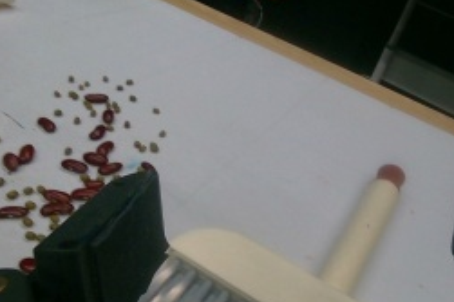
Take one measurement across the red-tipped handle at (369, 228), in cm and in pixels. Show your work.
Actual size ≈ 2.3 cm
Opposite edges: (350, 218), (380, 234)
Size in the image = √((380 - 350)² + (234 - 218)²) = 34 px
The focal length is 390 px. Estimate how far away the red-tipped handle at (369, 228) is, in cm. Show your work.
Distance from the camera = focal length × actual size / size in the image = 390 × 2.3 / 34 = 26.4 cm
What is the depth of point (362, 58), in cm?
175.0
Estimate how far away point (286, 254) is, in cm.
23.9
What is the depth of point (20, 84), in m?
0.293
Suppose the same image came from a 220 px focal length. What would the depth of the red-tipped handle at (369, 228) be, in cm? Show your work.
Distance from the camera = focal length × actual size / size in the image = 220 × 2.3 / 34 = 14.9 cm
